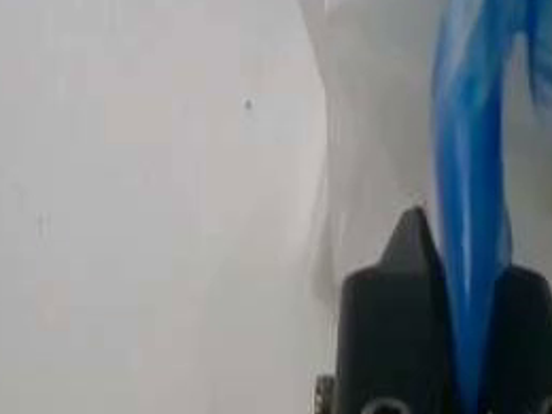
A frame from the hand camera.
Roughly how far is the spot at pixel (x=73, y=391) from the spot at pixel (x=262, y=170) in the actual scene, in cm? 10.8 centimeters
Tell me how far into the scene the spot at pixel (x=202, y=28) sits, measured from the camera. (in cm) 28.6 centimeters
What is the distance between the camera and the spot at pixel (x=194, y=347), in cm? 30.8 centimeters
How far into the scene is the spot at pixel (x=243, y=243), counting from the camera, in cm? 30.2 centimeters
Quick check: how far is the spot at pixel (x=15, y=92) from the spot at pixel (x=308, y=168), in cm? 11.7 centimeters
